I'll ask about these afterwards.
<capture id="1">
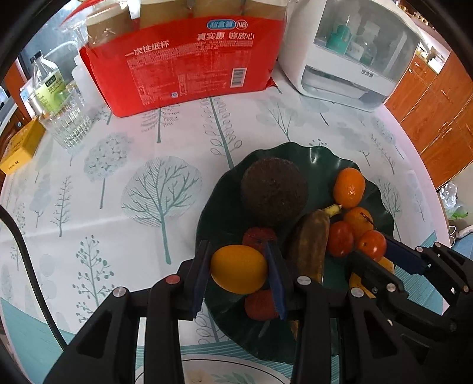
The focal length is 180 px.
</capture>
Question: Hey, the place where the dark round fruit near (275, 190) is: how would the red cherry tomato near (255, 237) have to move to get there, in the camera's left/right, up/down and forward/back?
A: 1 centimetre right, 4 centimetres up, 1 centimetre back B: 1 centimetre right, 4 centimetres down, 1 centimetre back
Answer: A: 1 centimetre right, 4 centimetres up, 1 centimetre back

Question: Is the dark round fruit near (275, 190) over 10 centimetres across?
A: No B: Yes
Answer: A: No

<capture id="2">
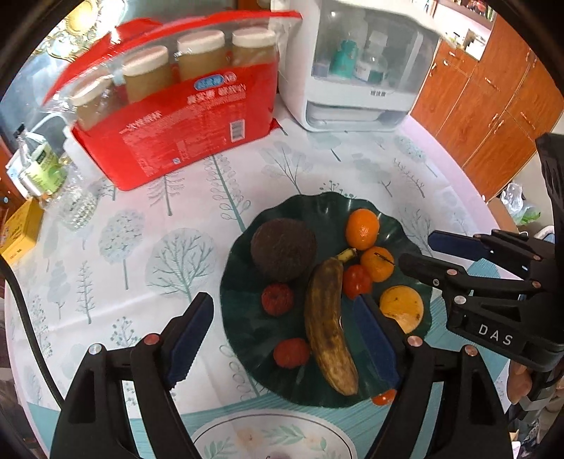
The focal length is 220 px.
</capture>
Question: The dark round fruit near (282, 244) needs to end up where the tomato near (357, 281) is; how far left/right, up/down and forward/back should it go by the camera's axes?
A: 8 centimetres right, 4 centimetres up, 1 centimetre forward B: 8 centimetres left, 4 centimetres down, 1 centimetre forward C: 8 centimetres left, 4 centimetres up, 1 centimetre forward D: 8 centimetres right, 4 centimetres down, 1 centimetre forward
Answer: D: 8 centimetres right, 4 centimetres down, 1 centimetre forward

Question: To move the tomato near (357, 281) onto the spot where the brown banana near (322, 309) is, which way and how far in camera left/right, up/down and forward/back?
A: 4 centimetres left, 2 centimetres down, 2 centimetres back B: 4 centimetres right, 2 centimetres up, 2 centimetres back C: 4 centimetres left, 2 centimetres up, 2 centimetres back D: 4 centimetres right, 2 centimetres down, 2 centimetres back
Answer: A: 4 centimetres left, 2 centimetres down, 2 centimetres back

